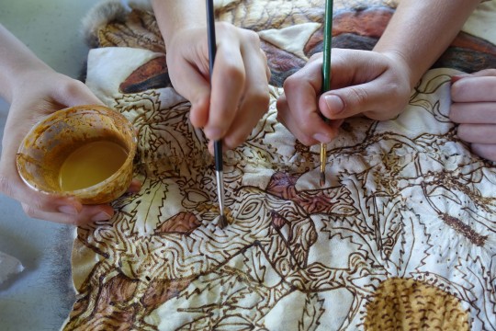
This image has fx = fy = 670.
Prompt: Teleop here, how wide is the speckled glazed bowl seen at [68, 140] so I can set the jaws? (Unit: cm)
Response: Somewhere near 8 cm.

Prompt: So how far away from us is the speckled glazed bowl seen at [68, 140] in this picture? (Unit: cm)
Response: Its depth is about 47 cm.

